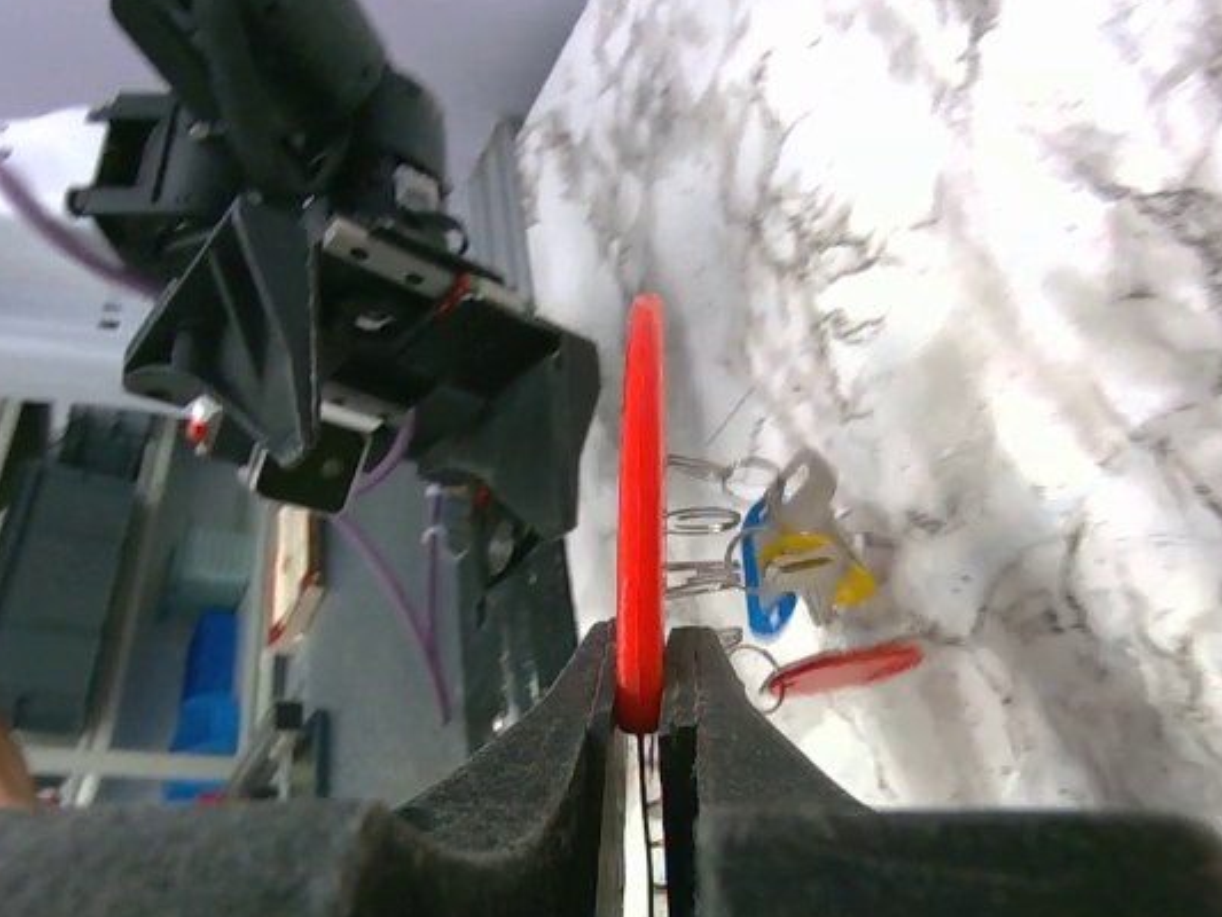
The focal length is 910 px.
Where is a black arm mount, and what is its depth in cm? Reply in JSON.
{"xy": [264, 338], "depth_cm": 25.6}
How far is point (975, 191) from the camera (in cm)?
27.8
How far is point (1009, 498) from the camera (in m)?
0.247
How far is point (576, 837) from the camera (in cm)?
6.6
